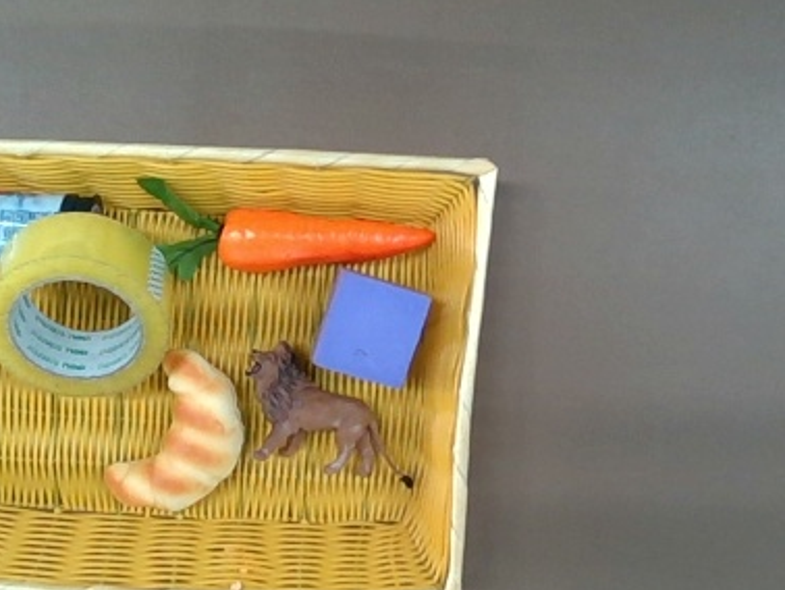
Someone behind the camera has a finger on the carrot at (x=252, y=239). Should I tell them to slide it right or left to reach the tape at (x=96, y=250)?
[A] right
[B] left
[B] left

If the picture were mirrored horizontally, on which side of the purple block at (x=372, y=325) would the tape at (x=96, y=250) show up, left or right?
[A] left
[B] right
[B] right

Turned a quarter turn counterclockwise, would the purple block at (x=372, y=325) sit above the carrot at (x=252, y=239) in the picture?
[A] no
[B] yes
[B] yes

